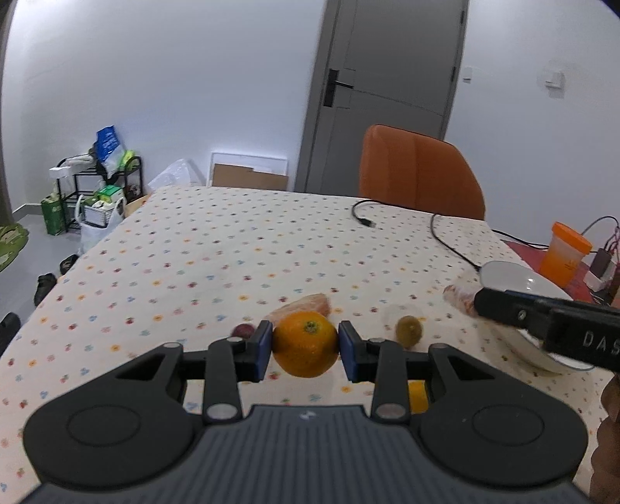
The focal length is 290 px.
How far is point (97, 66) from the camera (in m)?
1.156
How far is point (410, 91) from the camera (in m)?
1.445
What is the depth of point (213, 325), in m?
0.225
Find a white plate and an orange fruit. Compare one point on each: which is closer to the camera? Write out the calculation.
White plate: at (500, 275), depth ≈ 32.8 cm
Orange fruit: at (304, 345), depth ≈ 13.0 cm
Compare the depths: 13.0 < 32.8
Answer: orange fruit
